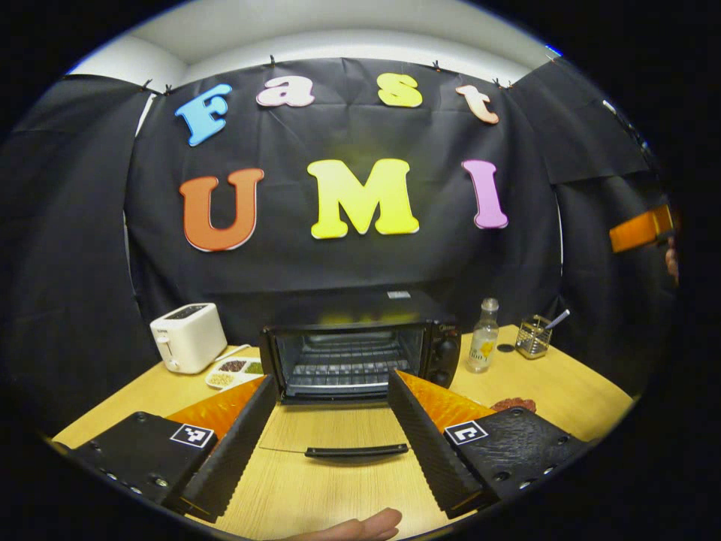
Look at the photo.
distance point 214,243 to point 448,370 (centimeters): 71
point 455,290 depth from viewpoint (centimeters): 72
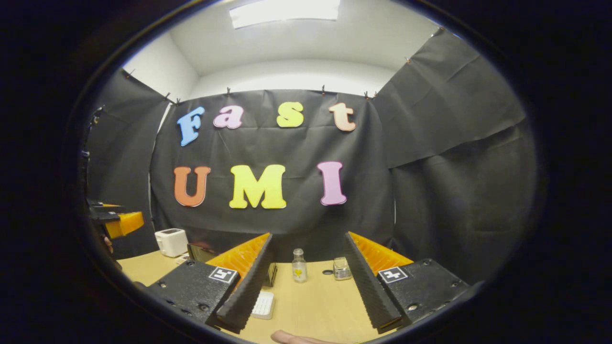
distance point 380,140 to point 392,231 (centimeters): 74
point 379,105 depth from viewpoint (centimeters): 102
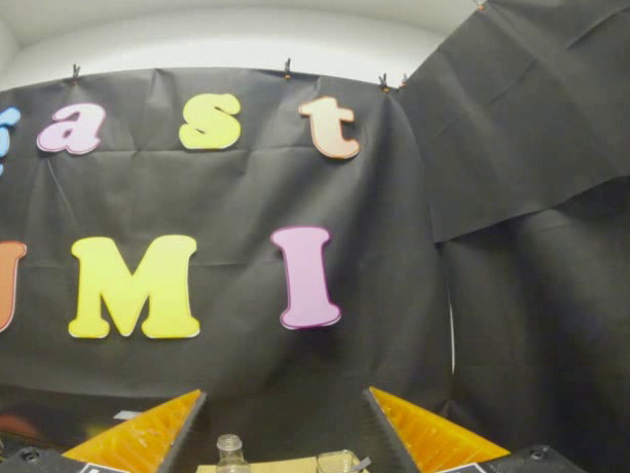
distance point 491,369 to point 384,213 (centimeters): 60
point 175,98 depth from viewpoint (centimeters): 95
